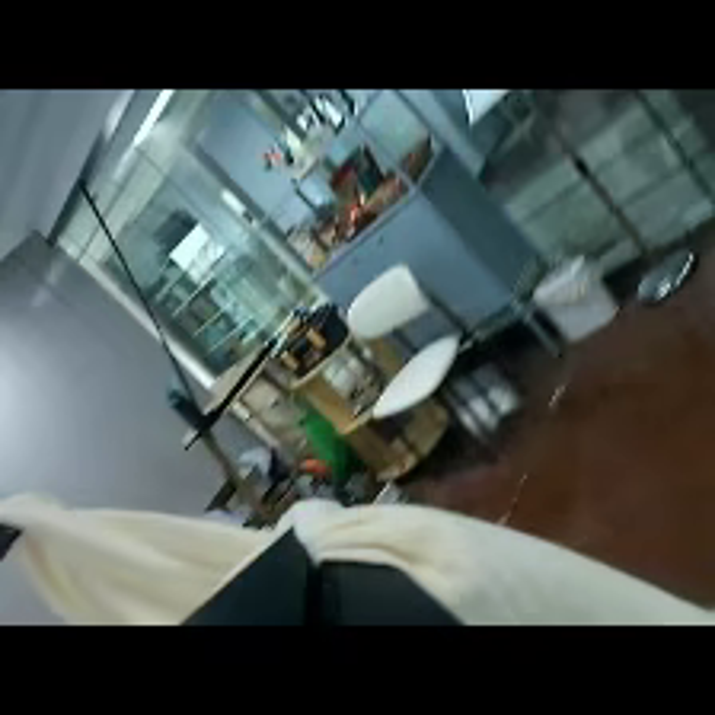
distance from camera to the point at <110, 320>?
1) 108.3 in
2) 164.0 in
2
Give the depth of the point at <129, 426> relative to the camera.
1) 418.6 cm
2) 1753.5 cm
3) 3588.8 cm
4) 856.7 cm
1
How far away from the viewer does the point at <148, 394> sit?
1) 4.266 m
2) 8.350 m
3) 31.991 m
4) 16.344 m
1
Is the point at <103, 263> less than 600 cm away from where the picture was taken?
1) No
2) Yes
2
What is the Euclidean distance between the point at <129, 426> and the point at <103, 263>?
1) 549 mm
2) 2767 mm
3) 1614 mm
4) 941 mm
4
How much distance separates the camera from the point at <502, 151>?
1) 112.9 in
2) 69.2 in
1
